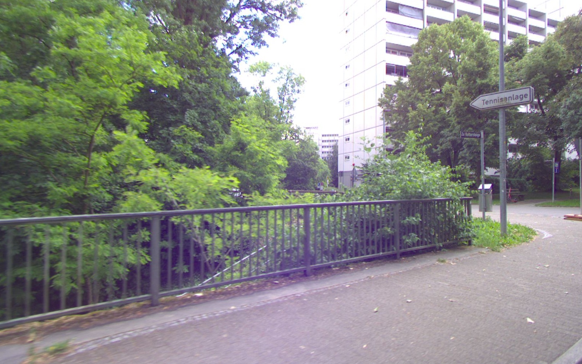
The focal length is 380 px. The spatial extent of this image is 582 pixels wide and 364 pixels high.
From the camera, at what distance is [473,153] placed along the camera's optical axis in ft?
89.5

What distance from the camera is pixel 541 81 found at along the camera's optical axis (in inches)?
1206

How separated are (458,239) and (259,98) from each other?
3580cm

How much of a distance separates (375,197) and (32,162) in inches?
369

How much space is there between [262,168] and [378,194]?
22.5 ft

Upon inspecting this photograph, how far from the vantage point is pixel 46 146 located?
9.99 metres

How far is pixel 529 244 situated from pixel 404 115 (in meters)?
32.7

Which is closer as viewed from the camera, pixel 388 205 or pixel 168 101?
pixel 388 205

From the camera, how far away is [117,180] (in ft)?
41.4

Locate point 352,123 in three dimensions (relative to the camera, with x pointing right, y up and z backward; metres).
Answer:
(8.88, 8.15, -54.52)

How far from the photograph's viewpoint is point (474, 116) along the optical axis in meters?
28.1

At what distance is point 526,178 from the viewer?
46.4 m

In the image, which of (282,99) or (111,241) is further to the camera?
(282,99)

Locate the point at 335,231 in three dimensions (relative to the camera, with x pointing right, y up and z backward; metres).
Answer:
(0.81, -0.86, -6.92)

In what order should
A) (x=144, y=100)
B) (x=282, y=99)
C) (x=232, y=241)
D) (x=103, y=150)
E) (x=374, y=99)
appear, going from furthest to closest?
(x=374, y=99), (x=282, y=99), (x=144, y=100), (x=232, y=241), (x=103, y=150)

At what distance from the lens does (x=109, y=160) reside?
11321mm

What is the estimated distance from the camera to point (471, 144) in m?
27.8

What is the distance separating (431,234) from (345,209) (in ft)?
6.58

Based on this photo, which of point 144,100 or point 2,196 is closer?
point 2,196

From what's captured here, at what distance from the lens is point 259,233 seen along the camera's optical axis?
585 inches

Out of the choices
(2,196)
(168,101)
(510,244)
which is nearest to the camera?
(510,244)

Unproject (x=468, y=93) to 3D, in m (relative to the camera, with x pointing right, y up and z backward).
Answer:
(14.46, 6.97, -30.49)

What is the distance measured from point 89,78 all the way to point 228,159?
5611 millimetres
